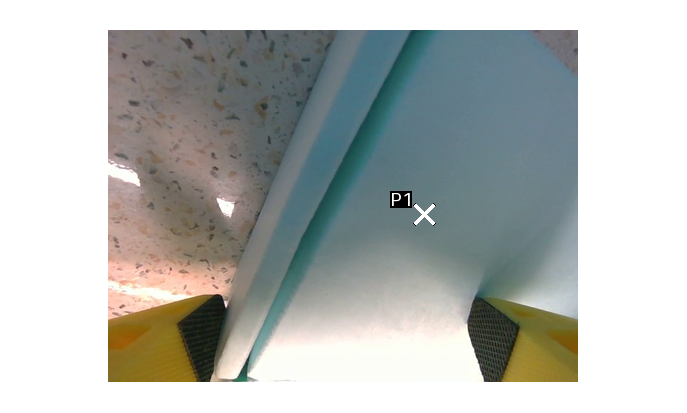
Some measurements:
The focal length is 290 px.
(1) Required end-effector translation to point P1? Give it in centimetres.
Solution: right by 1.9, then up by 3.9, then back by 0.6
